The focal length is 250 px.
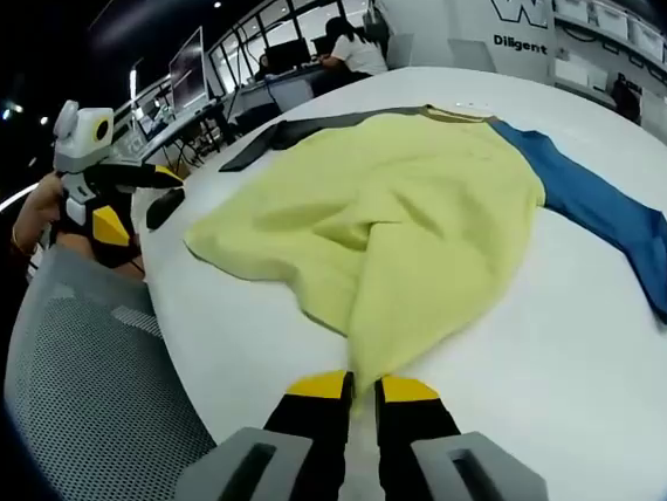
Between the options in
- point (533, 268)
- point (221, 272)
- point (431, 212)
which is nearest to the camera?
point (533, 268)

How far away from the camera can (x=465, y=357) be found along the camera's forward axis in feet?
0.373

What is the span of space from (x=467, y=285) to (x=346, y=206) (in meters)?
0.118

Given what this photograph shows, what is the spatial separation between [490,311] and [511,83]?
80.9cm

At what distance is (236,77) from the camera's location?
447.7 cm

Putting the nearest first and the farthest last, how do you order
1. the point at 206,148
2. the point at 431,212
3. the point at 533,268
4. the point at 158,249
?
1. the point at 533,268
2. the point at 431,212
3. the point at 158,249
4. the point at 206,148

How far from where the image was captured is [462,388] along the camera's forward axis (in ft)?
0.338

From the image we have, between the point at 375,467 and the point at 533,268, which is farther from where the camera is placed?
the point at 533,268

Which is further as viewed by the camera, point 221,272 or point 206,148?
point 206,148

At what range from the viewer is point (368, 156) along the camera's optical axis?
0.930 feet

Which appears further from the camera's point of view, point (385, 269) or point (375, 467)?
point (385, 269)

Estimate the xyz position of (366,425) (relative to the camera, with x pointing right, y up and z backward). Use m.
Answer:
(0.015, -0.092, -0.105)

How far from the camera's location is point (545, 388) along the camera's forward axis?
0.082 meters

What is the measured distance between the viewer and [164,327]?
0.199 metres

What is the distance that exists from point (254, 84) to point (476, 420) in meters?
3.212

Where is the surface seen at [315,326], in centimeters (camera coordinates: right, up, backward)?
(-1.2, -4.9, -15.7)

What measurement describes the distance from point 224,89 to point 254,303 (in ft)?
21.875

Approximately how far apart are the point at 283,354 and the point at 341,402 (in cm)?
8.2

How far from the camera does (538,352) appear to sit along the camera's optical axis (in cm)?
9.6

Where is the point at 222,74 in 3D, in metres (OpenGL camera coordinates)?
(-2.806, 4.282, -4.436)

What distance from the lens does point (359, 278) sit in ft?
0.518

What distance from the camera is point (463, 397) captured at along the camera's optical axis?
9.9 cm

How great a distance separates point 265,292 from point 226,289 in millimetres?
45
